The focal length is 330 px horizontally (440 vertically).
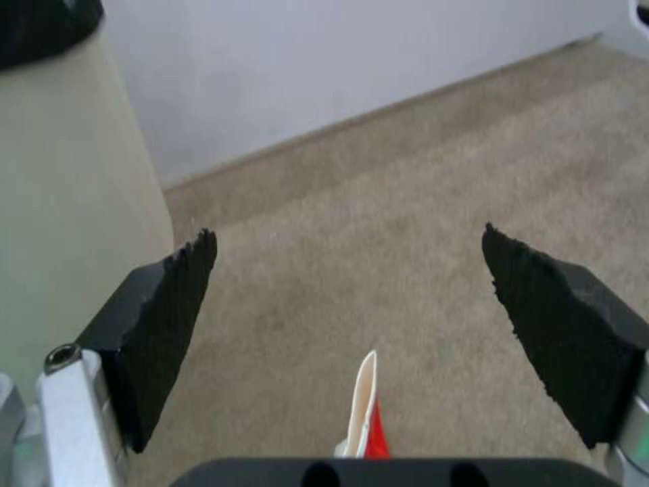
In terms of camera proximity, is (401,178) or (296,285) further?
(401,178)

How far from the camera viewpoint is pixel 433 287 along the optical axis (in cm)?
48.8

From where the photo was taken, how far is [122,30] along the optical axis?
0.52m

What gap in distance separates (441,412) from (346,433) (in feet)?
0.37

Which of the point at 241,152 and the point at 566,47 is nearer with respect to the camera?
the point at 241,152

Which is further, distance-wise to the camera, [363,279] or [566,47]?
[566,47]

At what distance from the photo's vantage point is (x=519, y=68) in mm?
863

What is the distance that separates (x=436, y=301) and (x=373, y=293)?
8.9 cm

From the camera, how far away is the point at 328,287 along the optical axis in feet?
1.65

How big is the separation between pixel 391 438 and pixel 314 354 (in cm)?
12.5

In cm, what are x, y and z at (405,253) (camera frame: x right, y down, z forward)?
(12.7, 1.2, 53.0)

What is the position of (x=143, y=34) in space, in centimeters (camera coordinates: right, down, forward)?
(-29.3, -25.2, 53.0)

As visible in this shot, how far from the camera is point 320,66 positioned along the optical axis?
2.182 feet

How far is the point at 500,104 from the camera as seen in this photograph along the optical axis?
2.530 feet

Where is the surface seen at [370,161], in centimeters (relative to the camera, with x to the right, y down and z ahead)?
(9.1, -12.5, 68.1)

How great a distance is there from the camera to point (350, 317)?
470mm

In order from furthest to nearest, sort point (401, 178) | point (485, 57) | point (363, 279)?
point (485, 57), point (401, 178), point (363, 279)

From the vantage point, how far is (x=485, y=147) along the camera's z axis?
26.69 inches

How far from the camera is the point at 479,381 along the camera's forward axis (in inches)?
15.79

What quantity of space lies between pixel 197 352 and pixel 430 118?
2.009 feet

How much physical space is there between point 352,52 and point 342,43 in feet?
0.09

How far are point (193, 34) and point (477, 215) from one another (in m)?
0.54

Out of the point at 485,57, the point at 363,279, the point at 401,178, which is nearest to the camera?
the point at 363,279
